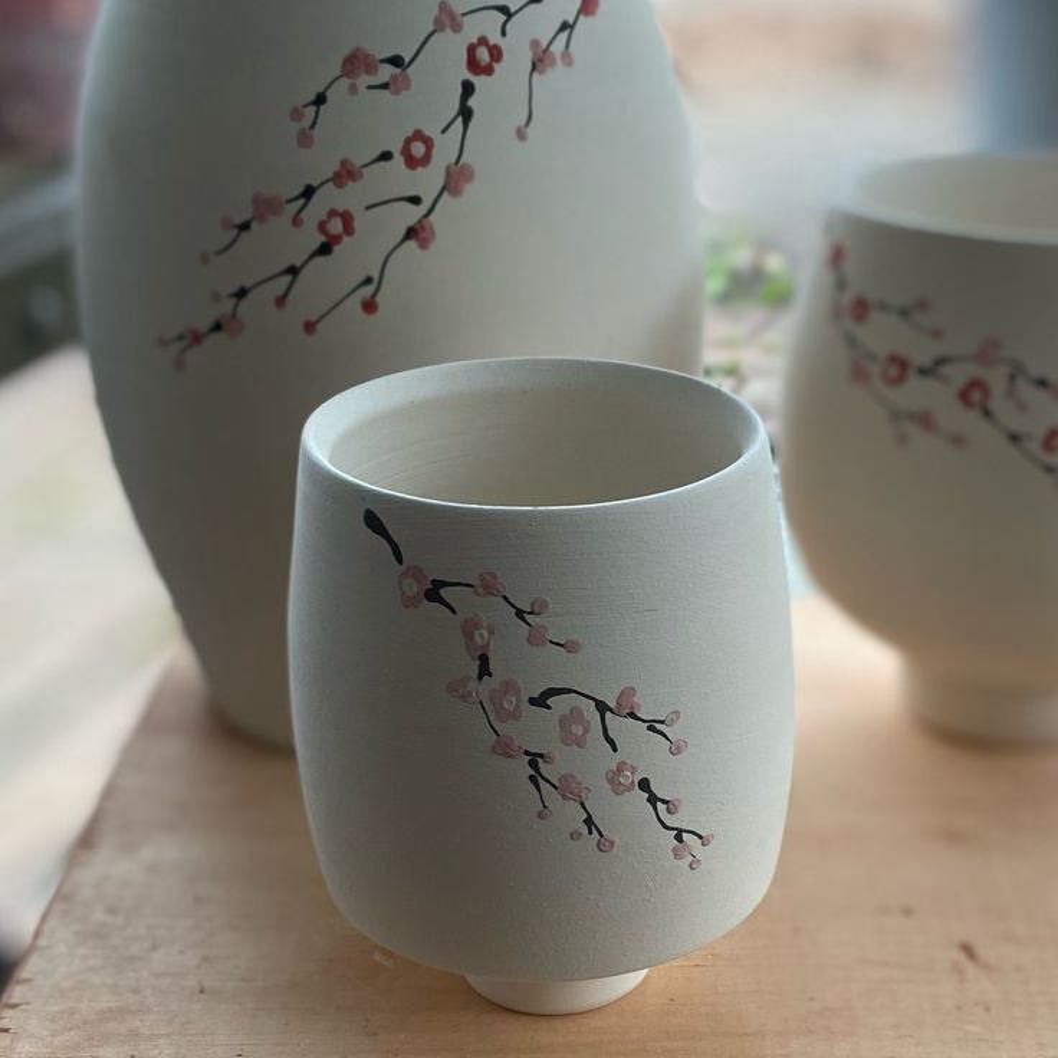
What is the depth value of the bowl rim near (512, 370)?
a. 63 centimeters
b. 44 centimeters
b
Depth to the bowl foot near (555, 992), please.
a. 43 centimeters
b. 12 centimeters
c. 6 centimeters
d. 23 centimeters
a
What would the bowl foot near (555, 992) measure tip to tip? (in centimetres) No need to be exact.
3 centimeters
